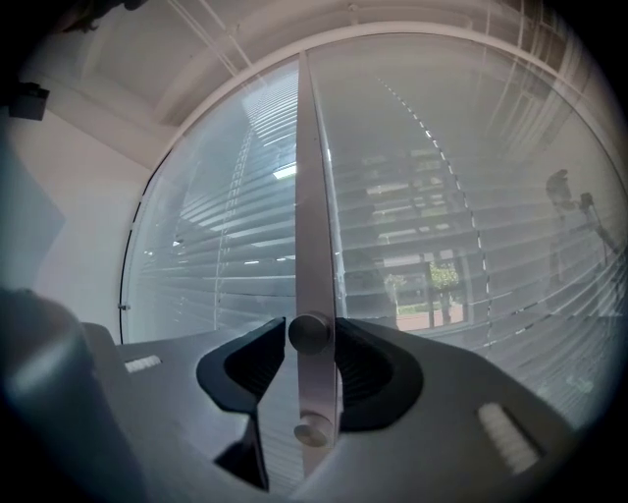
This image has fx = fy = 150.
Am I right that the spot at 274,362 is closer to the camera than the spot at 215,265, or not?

yes

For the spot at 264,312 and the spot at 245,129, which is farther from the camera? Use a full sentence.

For the spot at 264,312 versus the spot at 245,129, the deeper object is the spot at 245,129.

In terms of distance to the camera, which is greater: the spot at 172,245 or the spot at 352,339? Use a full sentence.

In this photo, of the spot at 172,245 and the spot at 352,339, the more distant one is the spot at 172,245.

